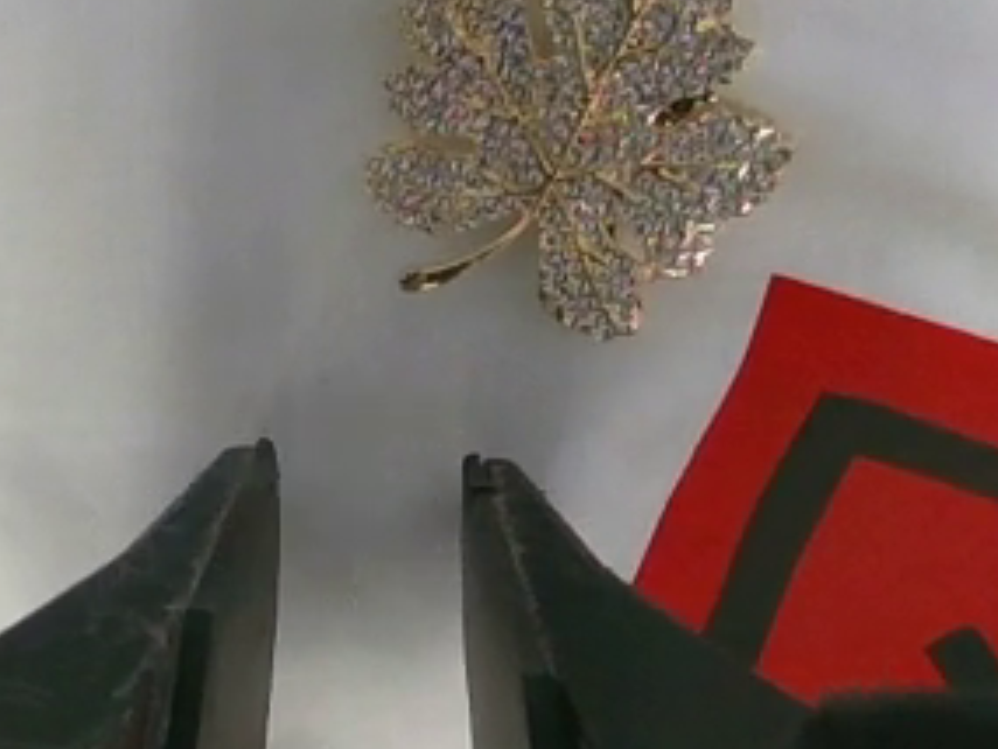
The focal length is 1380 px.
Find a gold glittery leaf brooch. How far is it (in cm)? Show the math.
Pixel: (562, 99)
Edges: (379, 152), (743, 105)
Apparent span = √((743 - 379)² + (152 - 105)²) = 367 px
Actual span ≈ 3.5 cm
Depth = focal length · actual span / apparent span = 1380 · 3.5 / 367 = 13.2 cm
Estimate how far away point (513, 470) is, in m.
0.140
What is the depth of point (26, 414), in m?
0.151
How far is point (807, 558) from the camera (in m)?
0.148
